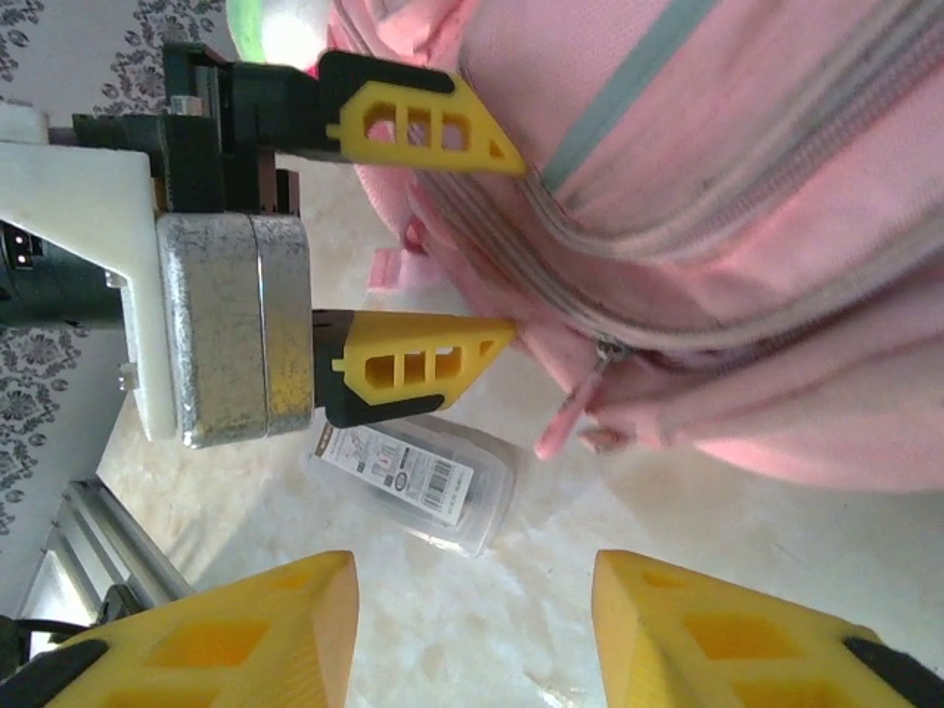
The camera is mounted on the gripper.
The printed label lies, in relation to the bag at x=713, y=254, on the left side of it in the image.
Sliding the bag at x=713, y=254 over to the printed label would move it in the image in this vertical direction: down.
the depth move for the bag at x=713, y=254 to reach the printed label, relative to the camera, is farther
